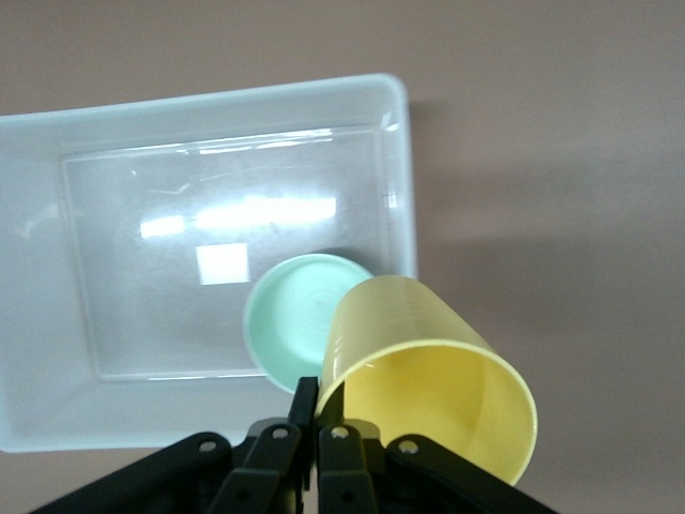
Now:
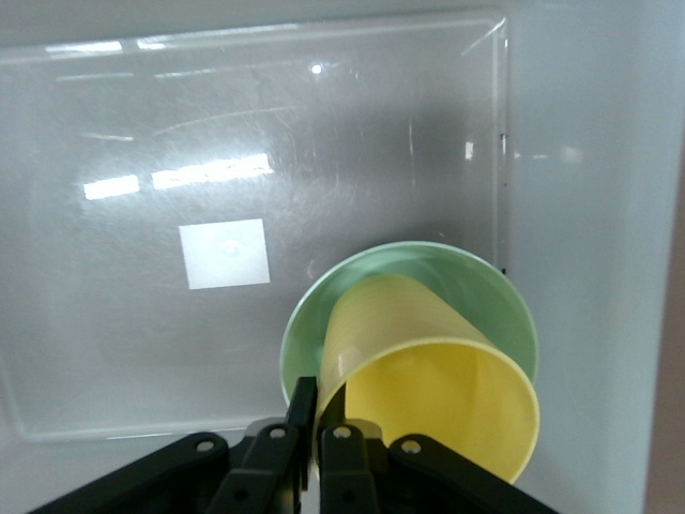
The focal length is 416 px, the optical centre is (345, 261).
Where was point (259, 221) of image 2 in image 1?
[244, 244]
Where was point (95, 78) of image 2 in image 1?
[156, 164]
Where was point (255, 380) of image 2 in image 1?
[239, 344]
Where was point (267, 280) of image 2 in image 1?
[247, 279]
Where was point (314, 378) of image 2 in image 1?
on the gripper
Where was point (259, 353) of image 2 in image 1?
[242, 326]
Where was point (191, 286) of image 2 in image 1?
[201, 283]
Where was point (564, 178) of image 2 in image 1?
[425, 219]
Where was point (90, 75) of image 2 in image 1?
[153, 163]
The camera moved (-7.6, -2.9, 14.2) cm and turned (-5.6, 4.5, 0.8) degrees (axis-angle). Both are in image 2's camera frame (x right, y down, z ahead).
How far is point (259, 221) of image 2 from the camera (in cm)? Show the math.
Match in image 1: (244, 244)
Lens distortion: small
Without the rotation = (244, 244) rotated by (5.6, -4.5, -0.8) degrees = (207, 204)
Disparity in x = 207 − 259 = -52 px
Pixels from centre = 207 − 345 = -138 px
Depth = (focal length × move right − pixels from centre × move ahead) ÷ disparity = (416 × (-7.6) − (-138) × 14.2) ÷ (-52) = (-3161.6 − (-1959.6)) ÷ (-52) = -1202 ÷ (-52) = 23.1 cm
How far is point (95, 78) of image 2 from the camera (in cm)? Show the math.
Match in image 1: (156, 164)
Lens distortion: small
Without the rotation = (156, 164) rotated by (5.6, -4.5, -0.8) degrees = (107, 118)
Disparity in y = 118 − 78 = 40 px
Pixels from centre = 118 − 261 = -143 px
Depth = (focal length × move down − pixels from centre × move ahead) ÷ disparity = (416 × (-2.9) − (-143) × 14.2) ÷ 40 = (-1206.4 − (-2030.6)) ÷ 40 = 824.2 ÷ 40 = 20.6 cm
